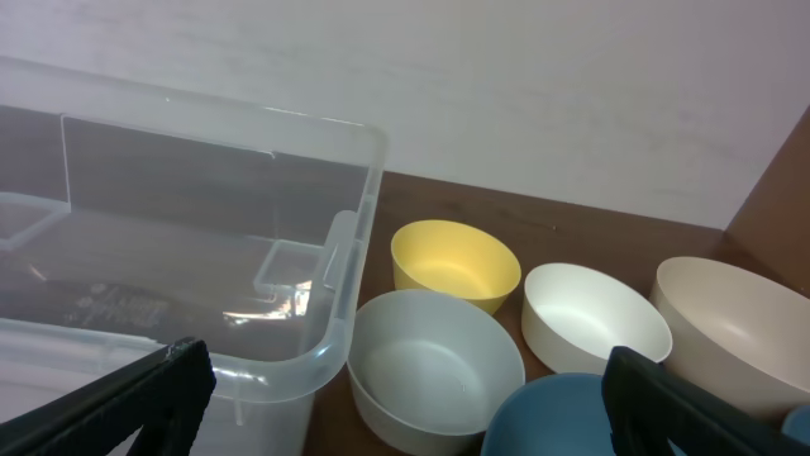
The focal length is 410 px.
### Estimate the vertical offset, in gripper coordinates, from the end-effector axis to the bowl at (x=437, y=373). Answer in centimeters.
Down 15.3 cm

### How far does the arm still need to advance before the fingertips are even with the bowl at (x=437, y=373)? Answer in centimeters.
16.0 cm

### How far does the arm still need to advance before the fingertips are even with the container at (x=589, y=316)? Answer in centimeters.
24.4 cm

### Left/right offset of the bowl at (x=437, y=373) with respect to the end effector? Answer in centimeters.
Right 2.6 cm

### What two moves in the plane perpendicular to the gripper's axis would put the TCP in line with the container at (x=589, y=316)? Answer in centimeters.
Right 17.5 cm, down 16.5 cm

